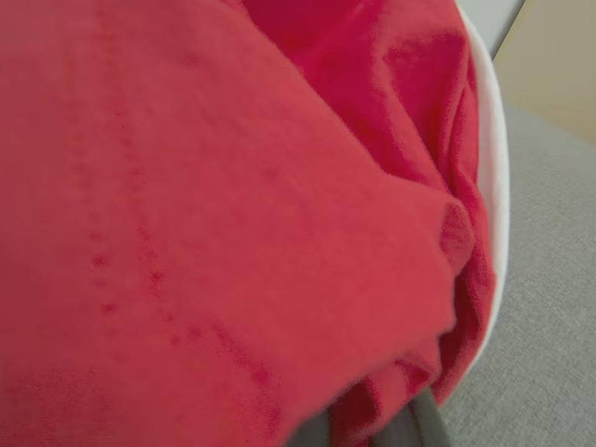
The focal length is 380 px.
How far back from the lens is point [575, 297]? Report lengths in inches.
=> 7 inches
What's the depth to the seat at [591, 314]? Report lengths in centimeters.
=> 17 centimeters
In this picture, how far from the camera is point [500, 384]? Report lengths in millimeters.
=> 125 millimeters
